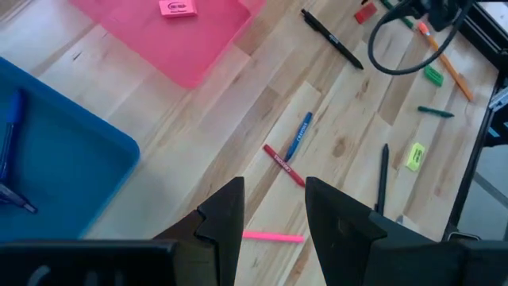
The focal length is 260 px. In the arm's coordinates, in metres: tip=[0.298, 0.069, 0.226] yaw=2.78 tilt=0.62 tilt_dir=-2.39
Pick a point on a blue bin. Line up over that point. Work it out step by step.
Blue bin: at (76, 157)
Going straight down, the gripper lands at: (208, 195)
Offset right in the image ≈ -0.156 m
Offset up in the image ≈ 0.043 m
Image right, in the arm's axes = (cos(yaw), sin(yaw)) = (cos(2.78), sin(2.78)) = (-0.935, 0.354)
Image up, in the arm's axes = (-sin(yaw), cos(yaw)) = (-0.354, -0.935)
Move = offset right × image right + offset up × image up = -0.156 × (-0.935, 0.354) + 0.043 × (-0.354, -0.935) = (0.131, -0.095) m
Goal = tip + move = (0.298, 0.069) + (0.131, -0.095) = (0.429, -0.026) m
Length of the move = √(0.131² + (-0.095)²) = 0.162 m
Lined up before moving (within 0.02 m)? 0.162 ≥ 0.02, so no
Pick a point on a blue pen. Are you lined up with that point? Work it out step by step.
Blue pen: at (302, 129)
Going straight down, the gripper lands at: (208, 195)
Offset right in the image ≈ 0.137 m
Offset up in the image ≈ 0.098 m
Image right, in the arm's axes = (cos(yaw), sin(yaw)) = (cos(2.78), sin(2.78)) = (-0.935, 0.354)
Image up, in the arm's axes = (-sin(yaw), cos(yaw)) = (-0.354, -0.935)
Move = offset right × image right + offset up × image up = 0.137 × (-0.935, 0.354) + 0.098 × (-0.354, -0.935) = (-0.163, -0.043) m
Goal = tip + move = (0.298, 0.069) + (-0.163, -0.043) = (0.135, 0.026) m
Length of the move = √((-0.163)² + (-0.043)²) = 0.169 m
Lined up (within 0.02 m)? 0.169 ≥ 0.02, so no
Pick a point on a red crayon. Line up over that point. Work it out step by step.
Red crayon: at (271, 151)
Going straight down, the gripper lands at: (208, 195)
Offset right in the image ≈ 0.086 m
Offset up in the image ≈ 0.063 m
Image right, in the arm's axes = (cos(yaw), sin(yaw)) = (cos(2.78), sin(2.78)) = (-0.935, 0.354)
Image up, in the arm's axes = (-sin(yaw), cos(yaw)) = (-0.354, -0.935)
Move = offset right × image right + offset up × image up = 0.086 × (-0.935, 0.354) + 0.063 × (-0.354, -0.935) = (-0.103, -0.028) m
Goal = tip + move = (0.298, 0.069) + (-0.103, -0.028) = (0.195, 0.041) m
Length of the move = √((-0.103)² + (-0.028)²) = 0.107 m
Lined up before moving (within 0.02 m)? 0.107 ≥ 0.02, so no
